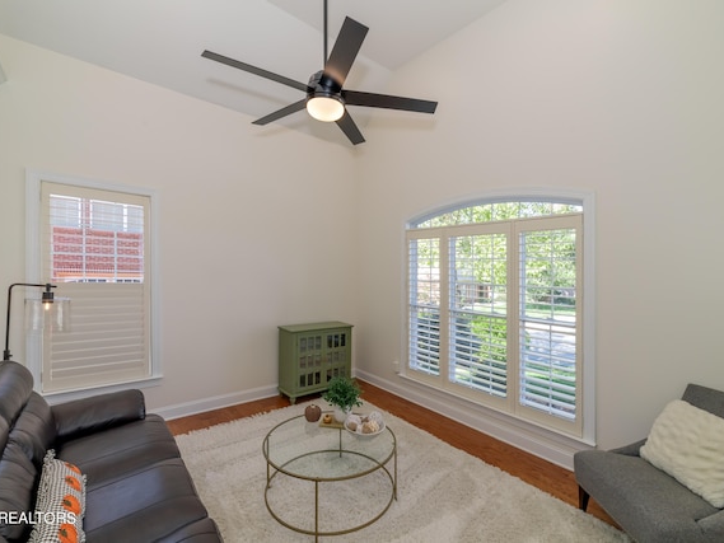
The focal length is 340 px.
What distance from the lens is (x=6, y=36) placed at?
9.08 ft

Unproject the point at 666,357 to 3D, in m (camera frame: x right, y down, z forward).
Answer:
(2.04, 0.58, 2.25)

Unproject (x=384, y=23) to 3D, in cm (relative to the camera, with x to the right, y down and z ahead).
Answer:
(23, -243, 335)

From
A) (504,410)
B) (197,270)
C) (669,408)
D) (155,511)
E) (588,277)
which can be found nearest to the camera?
(155,511)

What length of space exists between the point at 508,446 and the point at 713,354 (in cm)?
164

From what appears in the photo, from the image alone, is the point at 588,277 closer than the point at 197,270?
Yes

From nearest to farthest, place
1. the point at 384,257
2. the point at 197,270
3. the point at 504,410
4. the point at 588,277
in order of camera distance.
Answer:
1. the point at 588,277
2. the point at 504,410
3. the point at 197,270
4. the point at 384,257

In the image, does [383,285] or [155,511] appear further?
[383,285]

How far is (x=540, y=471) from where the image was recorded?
103 inches

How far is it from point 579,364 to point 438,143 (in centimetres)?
254

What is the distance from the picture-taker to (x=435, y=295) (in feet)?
12.5

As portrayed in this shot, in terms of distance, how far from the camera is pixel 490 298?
325cm

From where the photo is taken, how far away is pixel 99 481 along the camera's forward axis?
1757 mm

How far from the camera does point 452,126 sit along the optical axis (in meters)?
3.57

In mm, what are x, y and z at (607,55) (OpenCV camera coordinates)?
(1804, -1588, 2477)

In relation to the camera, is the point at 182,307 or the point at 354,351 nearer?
the point at 182,307

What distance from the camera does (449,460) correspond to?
273 centimetres

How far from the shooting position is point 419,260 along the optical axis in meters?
4.03

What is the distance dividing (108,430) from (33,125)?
2.55 metres

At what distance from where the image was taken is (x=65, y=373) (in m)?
3.06

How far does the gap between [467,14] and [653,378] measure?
3456mm

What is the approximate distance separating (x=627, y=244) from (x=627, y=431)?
4.38ft

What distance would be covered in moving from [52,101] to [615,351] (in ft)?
16.2
